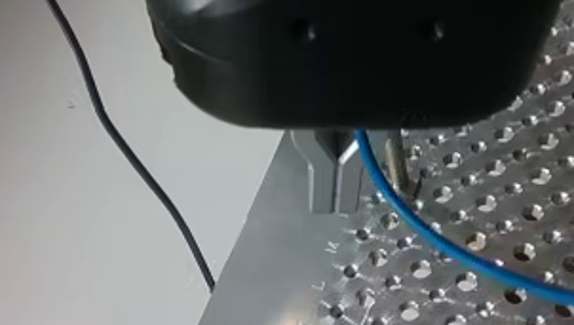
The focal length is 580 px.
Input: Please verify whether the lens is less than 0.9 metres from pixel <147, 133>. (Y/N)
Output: N
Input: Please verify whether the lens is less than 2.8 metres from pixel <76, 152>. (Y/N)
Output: Y
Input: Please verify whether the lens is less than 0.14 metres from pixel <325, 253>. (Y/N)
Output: N
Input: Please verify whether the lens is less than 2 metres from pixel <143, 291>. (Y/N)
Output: Y
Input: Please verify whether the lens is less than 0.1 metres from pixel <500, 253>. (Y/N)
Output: N
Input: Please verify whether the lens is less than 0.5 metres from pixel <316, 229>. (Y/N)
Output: Y
